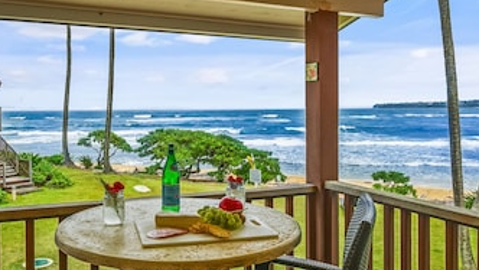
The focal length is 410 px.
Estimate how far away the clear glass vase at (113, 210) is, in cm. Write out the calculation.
Endpoints: (113, 192), (113, 226)
Physical size ≈ 13.8 cm
Size in the image = 226 − 192 = 34 px
Distance from the camera = focal length × physical size ÷ size in the image = 410 × 13.8 ÷ 34 = 166.4 cm
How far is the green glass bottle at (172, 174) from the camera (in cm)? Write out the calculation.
Endpoints: (170, 144), (170, 212)
Physical size ≈ 30.2 cm
Size in the image = 212 − 144 = 68 px
Distance from the camera = focal length × physical size ÷ size in the image = 410 × 30.2 ÷ 68 = 182.1 cm
